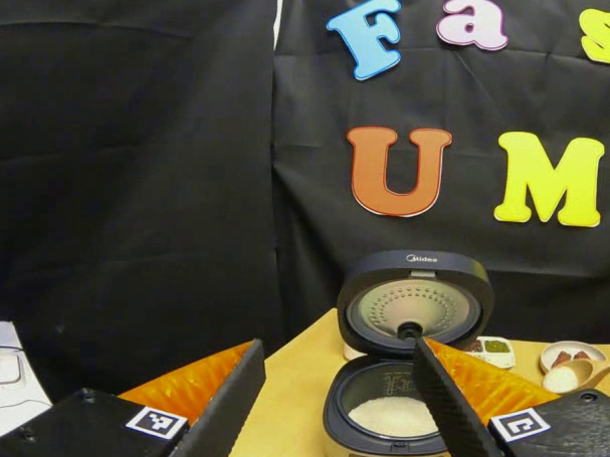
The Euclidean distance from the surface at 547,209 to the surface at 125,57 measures 123 cm.
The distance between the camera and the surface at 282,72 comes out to 99 cm.
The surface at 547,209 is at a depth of 70 cm.
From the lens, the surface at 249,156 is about 96 cm away.
